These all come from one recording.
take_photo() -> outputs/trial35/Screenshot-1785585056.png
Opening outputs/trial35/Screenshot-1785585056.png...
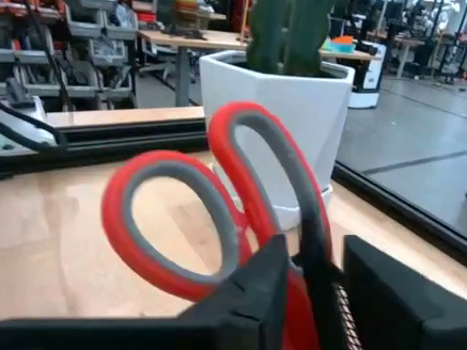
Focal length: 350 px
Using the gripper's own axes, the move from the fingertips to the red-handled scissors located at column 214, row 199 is 31 mm to the left, 15 mm up and 4 mm forward.
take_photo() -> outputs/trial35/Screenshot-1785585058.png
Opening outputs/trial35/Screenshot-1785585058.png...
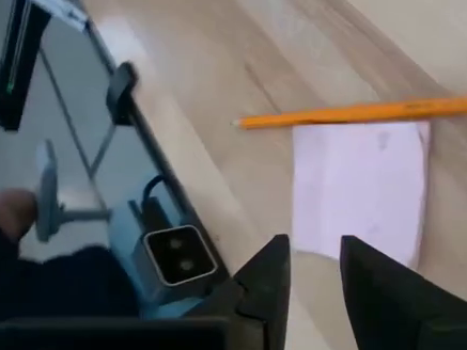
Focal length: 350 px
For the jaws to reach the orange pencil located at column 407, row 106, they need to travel 50 mm to the right, 35 mm up and 73 mm forward.
